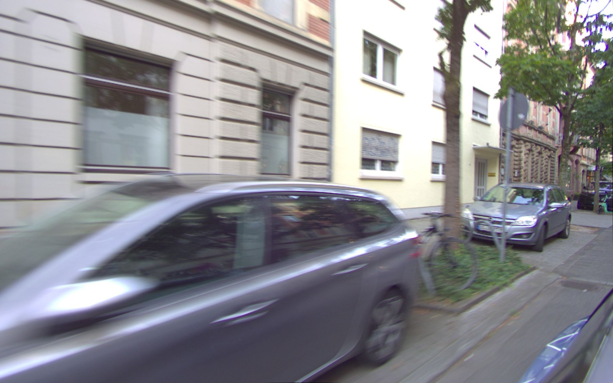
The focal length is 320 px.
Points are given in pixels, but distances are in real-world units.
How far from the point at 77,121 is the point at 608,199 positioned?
75.2ft

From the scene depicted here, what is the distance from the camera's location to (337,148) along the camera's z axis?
8745 mm

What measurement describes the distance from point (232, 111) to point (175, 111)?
1.08 meters

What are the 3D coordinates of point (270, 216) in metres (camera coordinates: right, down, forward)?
(-0.34, 0.30, 3.37)

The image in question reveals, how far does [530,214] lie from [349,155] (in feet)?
14.6

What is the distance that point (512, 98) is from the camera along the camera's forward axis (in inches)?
206

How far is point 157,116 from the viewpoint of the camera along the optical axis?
19.8 ft

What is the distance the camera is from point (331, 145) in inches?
332

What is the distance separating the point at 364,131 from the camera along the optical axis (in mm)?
9669

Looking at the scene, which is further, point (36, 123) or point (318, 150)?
point (318, 150)

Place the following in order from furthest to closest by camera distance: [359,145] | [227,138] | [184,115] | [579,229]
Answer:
[579,229] → [359,145] → [227,138] → [184,115]

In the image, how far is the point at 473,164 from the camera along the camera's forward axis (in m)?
14.6

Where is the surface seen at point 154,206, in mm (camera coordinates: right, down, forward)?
(-755, 94, 1620)

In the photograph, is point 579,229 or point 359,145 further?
point 579,229

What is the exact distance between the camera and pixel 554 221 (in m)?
7.33

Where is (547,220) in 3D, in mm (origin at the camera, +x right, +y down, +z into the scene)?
(5605, 715, 7254)

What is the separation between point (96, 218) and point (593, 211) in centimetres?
2290

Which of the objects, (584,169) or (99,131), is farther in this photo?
(584,169)

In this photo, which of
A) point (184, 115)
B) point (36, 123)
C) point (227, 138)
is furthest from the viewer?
point (227, 138)

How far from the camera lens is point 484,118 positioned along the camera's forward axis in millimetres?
15182

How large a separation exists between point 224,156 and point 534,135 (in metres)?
21.6

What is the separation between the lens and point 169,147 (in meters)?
6.04

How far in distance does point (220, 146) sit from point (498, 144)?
52.0ft
